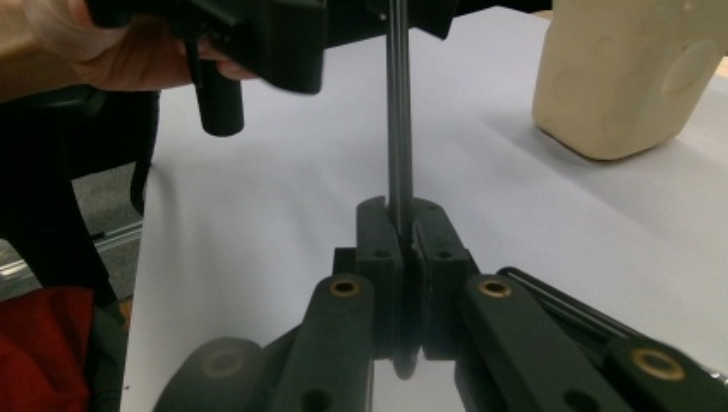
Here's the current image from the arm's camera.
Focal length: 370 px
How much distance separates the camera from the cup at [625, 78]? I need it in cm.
21.6 centimetres or so.

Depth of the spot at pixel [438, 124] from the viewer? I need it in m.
Close to 0.325 metres.

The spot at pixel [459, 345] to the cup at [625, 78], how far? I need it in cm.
They're about 22.0 centimetres apart.

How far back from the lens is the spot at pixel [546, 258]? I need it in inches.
I'd estimate 8.2 inches.

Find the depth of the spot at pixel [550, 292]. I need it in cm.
17.6 centimetres.

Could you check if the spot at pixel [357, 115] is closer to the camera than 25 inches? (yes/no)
Yes.

